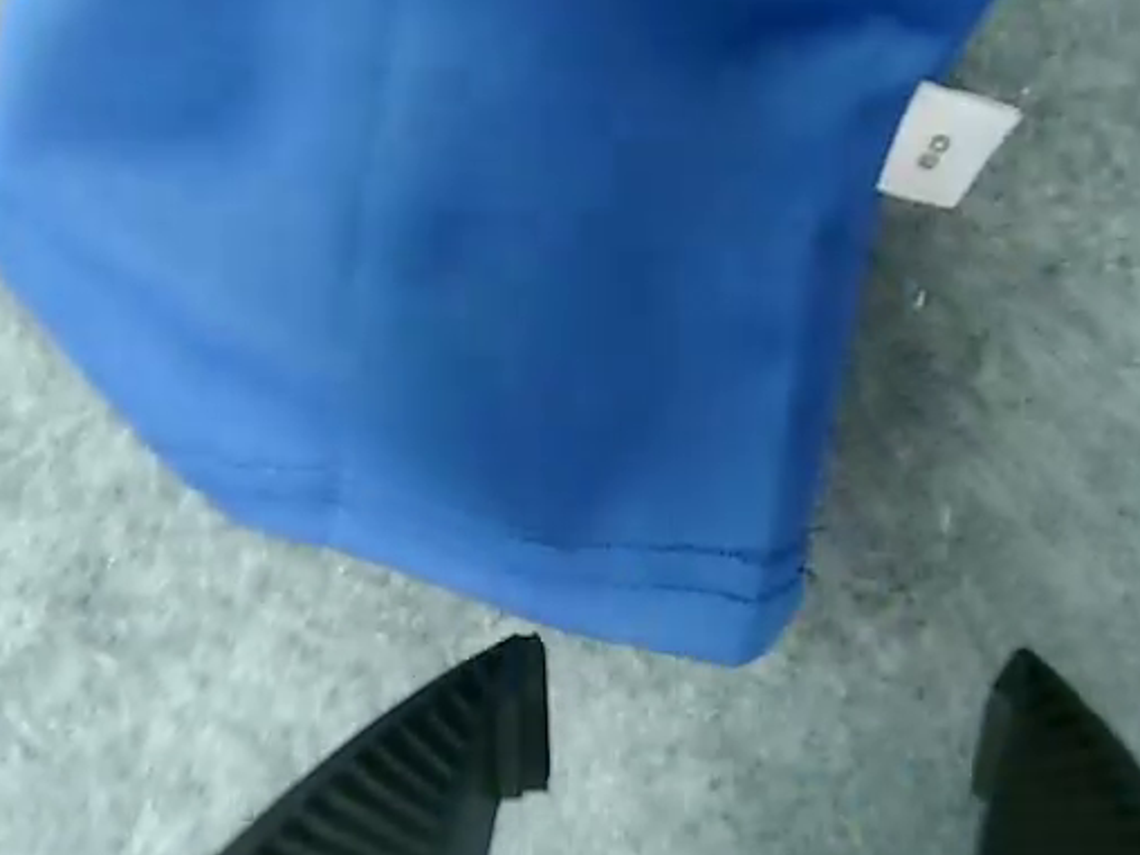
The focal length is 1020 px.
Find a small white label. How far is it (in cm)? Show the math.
Location: (950, 144)
Edge pixels: (899, 130), (985, 164)
Size in the image = sqrt((985 - 899)^2 + (164 - 130)^2) = 92 px
Real size: about 1.2 cm
Distance from the camera = focal length * real size / size in the image = 1020 * 1.2 / 92 = 13.3 cm
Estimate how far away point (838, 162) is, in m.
0.124
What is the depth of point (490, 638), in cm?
16.2
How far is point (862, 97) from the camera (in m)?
0.121
